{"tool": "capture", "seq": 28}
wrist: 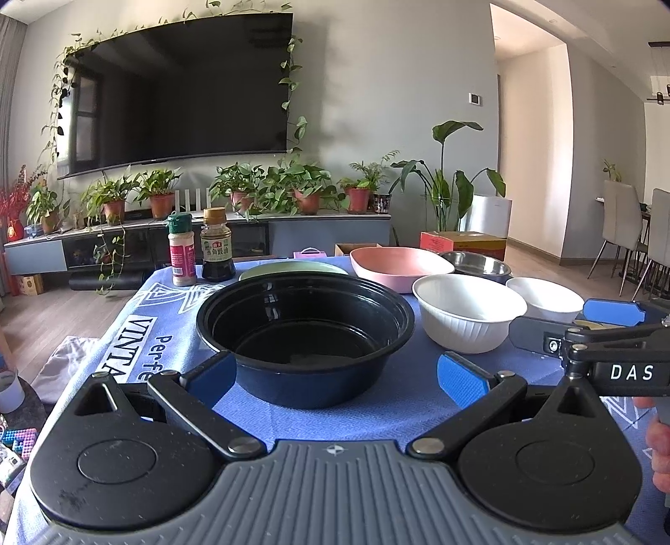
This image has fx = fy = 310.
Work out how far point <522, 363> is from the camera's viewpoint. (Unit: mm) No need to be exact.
219
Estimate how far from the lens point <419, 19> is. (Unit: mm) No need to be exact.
1400
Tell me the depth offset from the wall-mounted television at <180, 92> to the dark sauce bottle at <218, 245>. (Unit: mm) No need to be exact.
-889
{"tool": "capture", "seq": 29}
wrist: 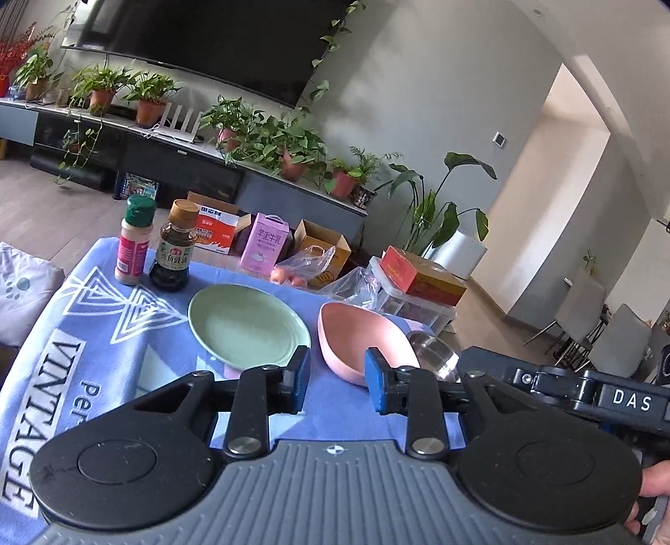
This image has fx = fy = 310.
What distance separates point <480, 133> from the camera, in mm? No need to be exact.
1597
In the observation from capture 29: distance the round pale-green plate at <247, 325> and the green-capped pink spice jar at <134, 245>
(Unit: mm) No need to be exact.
145
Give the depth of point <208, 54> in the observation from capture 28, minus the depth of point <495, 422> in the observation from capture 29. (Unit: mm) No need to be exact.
1160
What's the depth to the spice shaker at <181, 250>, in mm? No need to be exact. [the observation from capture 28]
360
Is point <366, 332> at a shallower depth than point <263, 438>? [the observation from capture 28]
no
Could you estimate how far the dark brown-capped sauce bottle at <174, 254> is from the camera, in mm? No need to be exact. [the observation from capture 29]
292
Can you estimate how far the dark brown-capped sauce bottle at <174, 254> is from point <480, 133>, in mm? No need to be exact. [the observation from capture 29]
1874
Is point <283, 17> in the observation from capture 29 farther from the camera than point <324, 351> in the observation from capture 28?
yes
